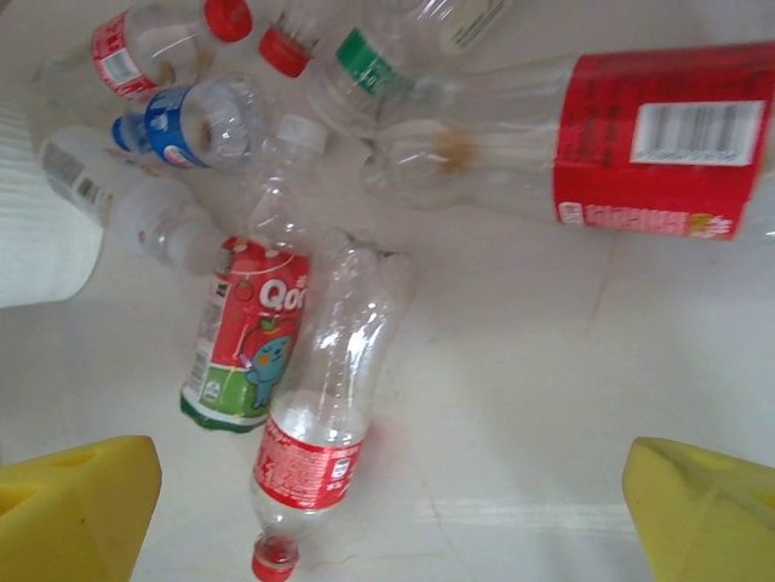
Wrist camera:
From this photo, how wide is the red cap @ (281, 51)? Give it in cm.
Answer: 1.9 centimeters
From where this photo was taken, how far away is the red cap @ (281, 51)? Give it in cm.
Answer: 29.0 centimeters
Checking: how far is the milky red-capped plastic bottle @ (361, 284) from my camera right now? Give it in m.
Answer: 0.256 meters
